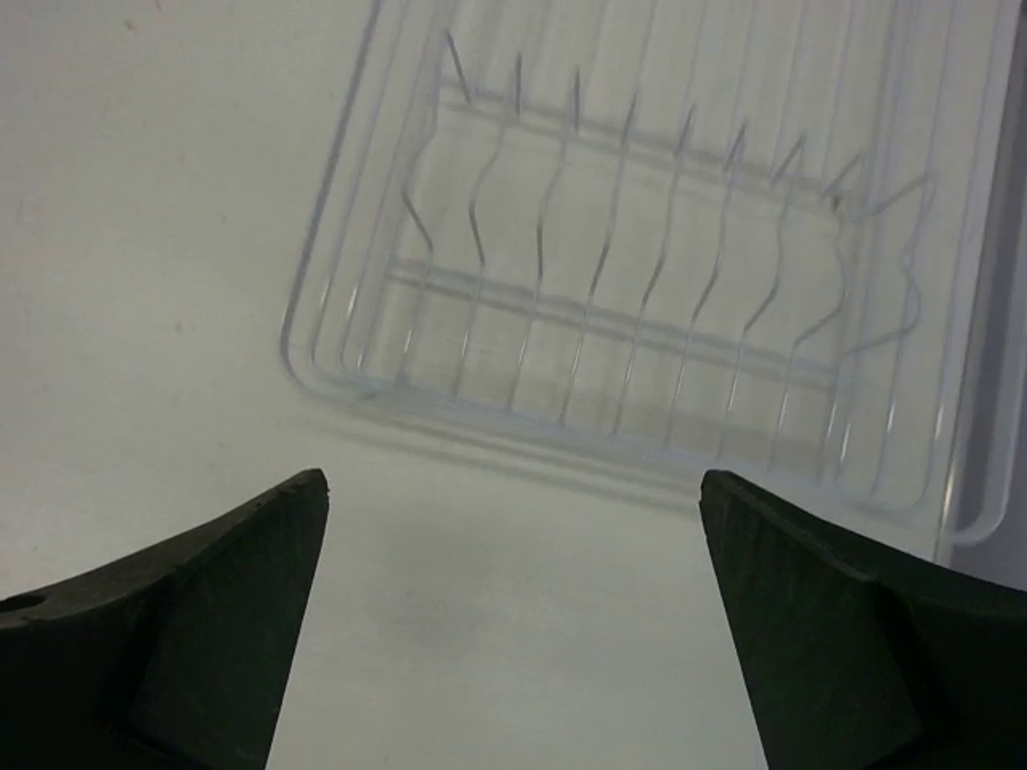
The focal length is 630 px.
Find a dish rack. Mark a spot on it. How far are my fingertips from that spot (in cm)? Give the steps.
Where the fingertips would meet: pixel (512, 488), depth ≈ 14.9 cm
Dish rack: pixel (658, 233), depth ≈ 37.2 cm
Forward = object depth − fingertip depth = 37.2 − 14.9 = 22.3 cm
Right of the fingertips ≈ 8.3 cm
Down from the fingertips ≈ -11.5 cm
Total distance = √(forward² + right² + down²) = √(22.3² + 8.3² + (-11.5)²) = 26.4 cm
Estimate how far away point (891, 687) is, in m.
0.07
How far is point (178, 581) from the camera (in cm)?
8.6
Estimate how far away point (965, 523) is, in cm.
38.2
